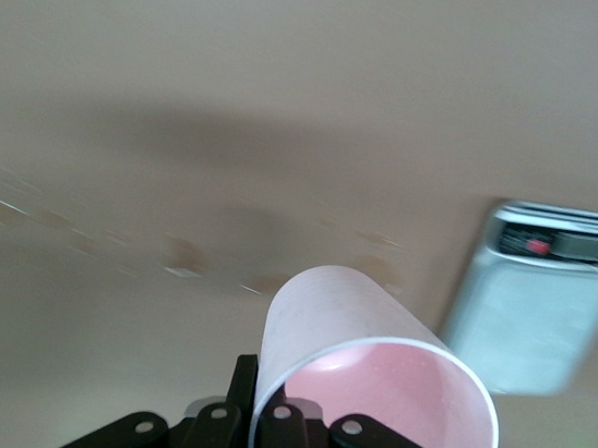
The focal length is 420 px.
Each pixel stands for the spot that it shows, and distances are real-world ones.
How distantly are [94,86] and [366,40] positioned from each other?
7.57 inches

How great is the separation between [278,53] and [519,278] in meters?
0.283

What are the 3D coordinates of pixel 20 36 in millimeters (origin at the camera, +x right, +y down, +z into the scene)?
(-178, -120, 262)

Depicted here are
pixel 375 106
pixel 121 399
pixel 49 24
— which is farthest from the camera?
pixel 121 399

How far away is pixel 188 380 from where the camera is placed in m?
0.407

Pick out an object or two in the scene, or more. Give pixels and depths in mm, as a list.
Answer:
- scale (545, 315): 402 mm
- cup (354, 363): 210 mm

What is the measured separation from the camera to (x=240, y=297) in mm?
376

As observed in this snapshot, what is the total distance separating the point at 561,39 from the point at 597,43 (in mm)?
32

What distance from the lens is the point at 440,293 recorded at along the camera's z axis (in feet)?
1.367

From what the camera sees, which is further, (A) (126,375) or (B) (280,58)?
(A) (126,375)

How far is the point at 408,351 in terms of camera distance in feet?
0.623

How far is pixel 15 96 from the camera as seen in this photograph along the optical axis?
0.904 ft

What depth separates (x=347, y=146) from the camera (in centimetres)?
33.4

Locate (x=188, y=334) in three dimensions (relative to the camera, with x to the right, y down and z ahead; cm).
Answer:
(-10.1, 10.0, 38.3)

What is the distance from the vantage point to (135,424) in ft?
0.353

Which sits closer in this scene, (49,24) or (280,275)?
(49,24)

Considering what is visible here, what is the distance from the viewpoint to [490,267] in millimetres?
380

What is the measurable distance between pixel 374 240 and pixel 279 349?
0.247 metres
